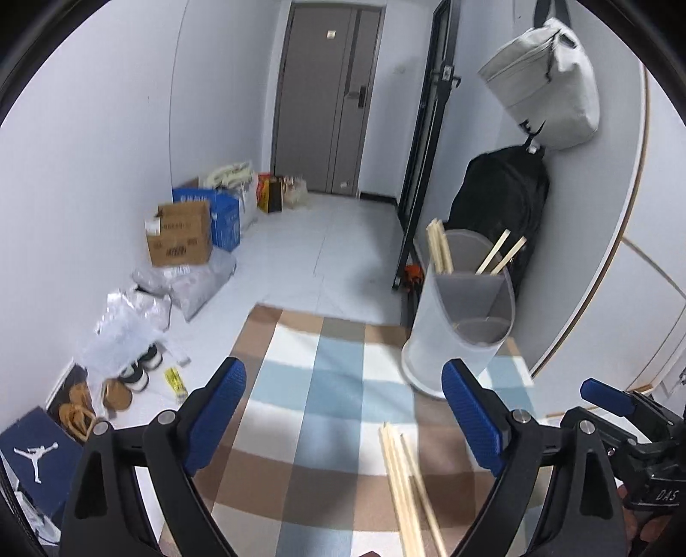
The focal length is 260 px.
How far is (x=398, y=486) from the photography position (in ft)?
0.65

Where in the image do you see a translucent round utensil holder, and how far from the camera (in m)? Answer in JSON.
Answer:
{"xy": [459, 330], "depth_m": 0.246}

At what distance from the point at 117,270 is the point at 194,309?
1.199 ft

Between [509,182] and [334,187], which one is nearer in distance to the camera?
[509,182]

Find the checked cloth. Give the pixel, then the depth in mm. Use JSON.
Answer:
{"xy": [309, 411], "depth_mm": 265}

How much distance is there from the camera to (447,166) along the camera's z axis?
1.06 meters

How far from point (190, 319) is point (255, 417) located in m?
0.80

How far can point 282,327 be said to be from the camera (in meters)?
0.36

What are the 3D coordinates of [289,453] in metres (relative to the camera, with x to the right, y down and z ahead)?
(-0.052, 0.158, 0.221)

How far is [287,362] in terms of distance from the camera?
0.32 metres

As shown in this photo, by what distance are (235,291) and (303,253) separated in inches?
18.48

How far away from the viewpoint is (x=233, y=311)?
0.96 metres

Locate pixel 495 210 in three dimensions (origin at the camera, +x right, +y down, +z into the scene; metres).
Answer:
(0.287, -0.154, 0.419)

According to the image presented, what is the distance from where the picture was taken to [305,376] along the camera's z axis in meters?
0.30

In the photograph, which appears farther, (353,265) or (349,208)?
(349,208)

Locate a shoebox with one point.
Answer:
(32, 456)

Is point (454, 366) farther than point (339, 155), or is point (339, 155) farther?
point (339, 155)

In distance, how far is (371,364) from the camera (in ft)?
1.08

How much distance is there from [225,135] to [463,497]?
193.3 centimetres

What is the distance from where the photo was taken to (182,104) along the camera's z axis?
83.9 centimetres
